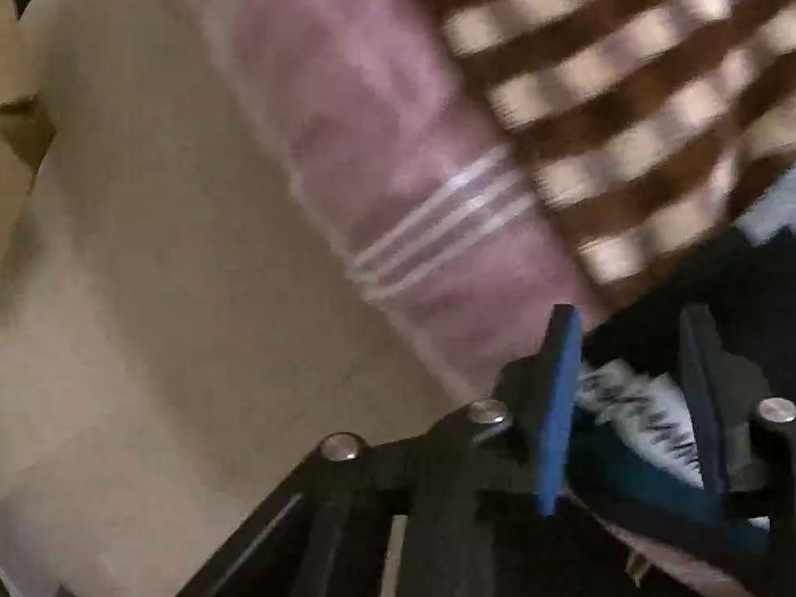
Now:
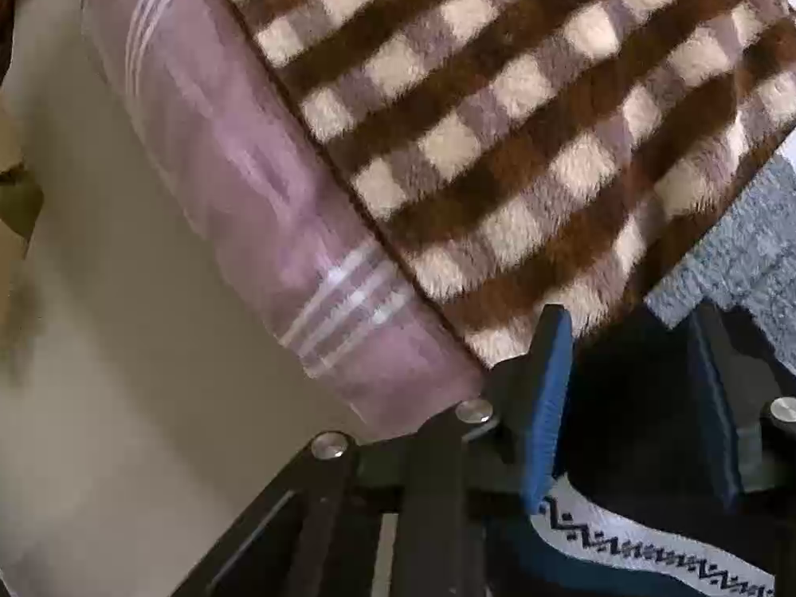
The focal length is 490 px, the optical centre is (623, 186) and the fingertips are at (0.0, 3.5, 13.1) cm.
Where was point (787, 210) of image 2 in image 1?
out of view
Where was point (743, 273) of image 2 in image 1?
out of view
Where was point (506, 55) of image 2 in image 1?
[639, 6]
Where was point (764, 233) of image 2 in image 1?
out of view
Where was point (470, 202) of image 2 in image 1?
[600, 122]
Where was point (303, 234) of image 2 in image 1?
[428, 141]
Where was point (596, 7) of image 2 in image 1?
out of view
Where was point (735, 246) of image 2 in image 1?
out of view
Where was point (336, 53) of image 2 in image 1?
out of view
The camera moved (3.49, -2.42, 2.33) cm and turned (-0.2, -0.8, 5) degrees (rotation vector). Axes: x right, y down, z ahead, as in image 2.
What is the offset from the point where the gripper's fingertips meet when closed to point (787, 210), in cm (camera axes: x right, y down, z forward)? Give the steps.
Same point in image 1: out of view, so can't triangulate
Estimated depth: about 15.0 cm
Right of the camera: about 5.2 cm
Down from the camera: about 0.7 cm
From the fingertips = (right, down, depth) - fingertips = (5.2, 0.7, 15.0) - (0.0, 3.5, 13.1) = (5.2, -2.8, 1.9) cm
Between the fingers? no
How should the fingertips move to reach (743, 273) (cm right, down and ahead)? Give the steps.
Same point in image 1: out of view, so can't triangulate
Estimated depth: about 14.4 cm
Right of the camera = (x - centre x) * depth / focal length = (743 - 623) * 14.4 / 490 = 3.5 cm
Down from the camera = (y - centre y) * depth / focal length = (273 - 186) * 14.4 / 490 = 2.6 cm
From the fingertips = (right, down, depth) - fingertips = (3.5, 2.6, 14.4) - (0.0, 3.5, 13.1) = (3.5, -0.9, 1.3) cm
Between the fingers? maybe
